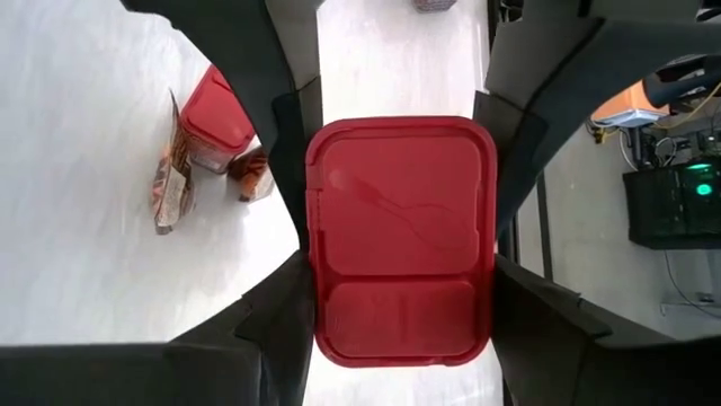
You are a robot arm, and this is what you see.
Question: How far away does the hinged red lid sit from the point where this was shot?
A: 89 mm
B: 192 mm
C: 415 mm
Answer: A: 89 mm

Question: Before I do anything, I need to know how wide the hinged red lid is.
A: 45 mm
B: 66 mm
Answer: A: 45 mm

